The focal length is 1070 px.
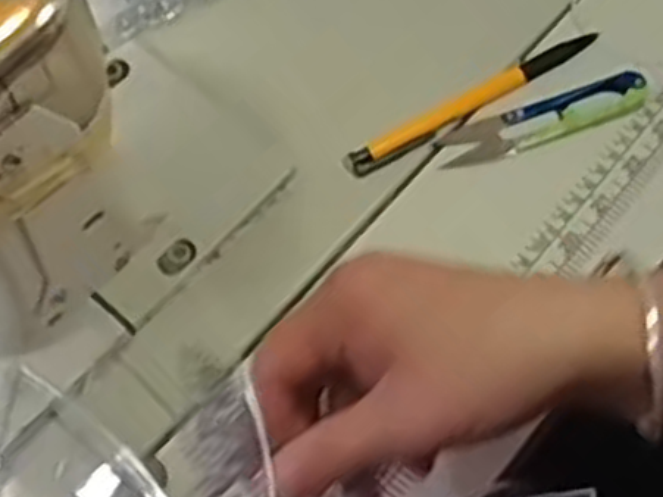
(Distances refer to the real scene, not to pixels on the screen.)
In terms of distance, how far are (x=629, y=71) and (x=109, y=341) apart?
0.869 ft

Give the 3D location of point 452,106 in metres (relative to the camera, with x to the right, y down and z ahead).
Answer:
(0.058, -0.067, 0.500)

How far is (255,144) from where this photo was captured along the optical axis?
49.1 centimetres

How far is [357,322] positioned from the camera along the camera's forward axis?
1.132ft

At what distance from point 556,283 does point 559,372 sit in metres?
0.030

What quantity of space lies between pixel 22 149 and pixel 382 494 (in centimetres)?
16.4

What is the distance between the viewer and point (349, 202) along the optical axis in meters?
0.487

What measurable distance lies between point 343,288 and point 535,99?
7.70 inches

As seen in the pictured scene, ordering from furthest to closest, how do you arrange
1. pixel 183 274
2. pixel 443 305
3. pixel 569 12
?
pixel 569 12 > pixel 183 274 > pixel 443 305

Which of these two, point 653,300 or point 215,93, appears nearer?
point 653,300

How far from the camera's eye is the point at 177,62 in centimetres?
50.2

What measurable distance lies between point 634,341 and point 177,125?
23.7cm

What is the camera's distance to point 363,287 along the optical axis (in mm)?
347

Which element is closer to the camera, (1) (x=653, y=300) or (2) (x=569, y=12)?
(1) (x=653, y=300)

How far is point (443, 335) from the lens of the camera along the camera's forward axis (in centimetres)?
34.0

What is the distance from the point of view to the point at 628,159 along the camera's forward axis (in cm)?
48.5

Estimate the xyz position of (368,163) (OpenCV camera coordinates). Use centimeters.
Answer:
(1.8, -3.9, 49.0)

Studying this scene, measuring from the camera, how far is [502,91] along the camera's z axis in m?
0.502

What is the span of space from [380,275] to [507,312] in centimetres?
4.3

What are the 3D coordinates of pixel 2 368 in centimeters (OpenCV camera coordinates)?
(-12.8, 4.6, 44.4)

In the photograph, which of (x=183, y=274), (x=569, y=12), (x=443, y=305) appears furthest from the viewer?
(x=569, y=12)

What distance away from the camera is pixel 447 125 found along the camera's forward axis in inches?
19.48
